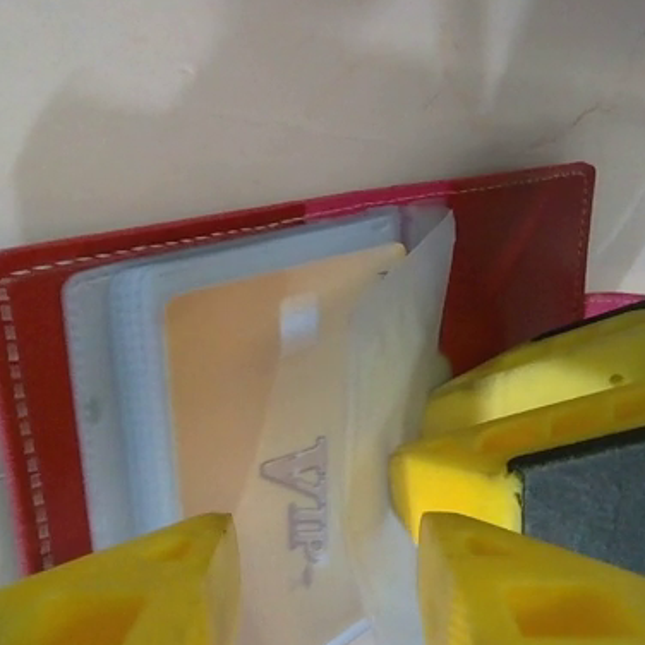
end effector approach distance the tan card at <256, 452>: 26 mm.
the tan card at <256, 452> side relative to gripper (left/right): Left.
